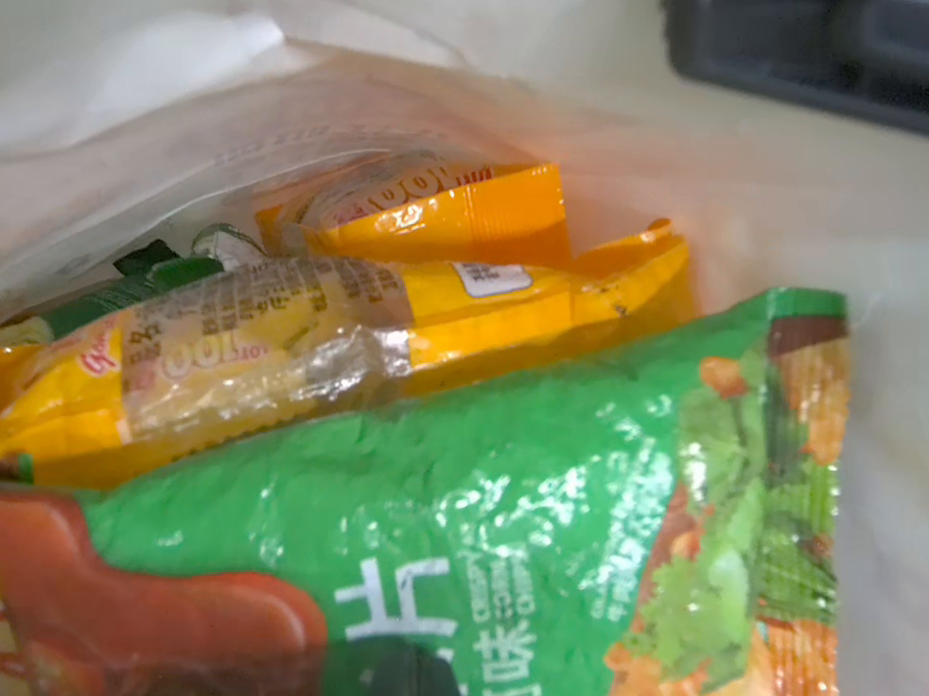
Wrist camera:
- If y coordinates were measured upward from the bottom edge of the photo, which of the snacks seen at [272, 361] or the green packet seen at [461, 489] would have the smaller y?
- the green packet
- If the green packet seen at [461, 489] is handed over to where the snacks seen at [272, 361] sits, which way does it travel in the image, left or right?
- left
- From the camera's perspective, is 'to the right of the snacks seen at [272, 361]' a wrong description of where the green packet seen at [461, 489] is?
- no
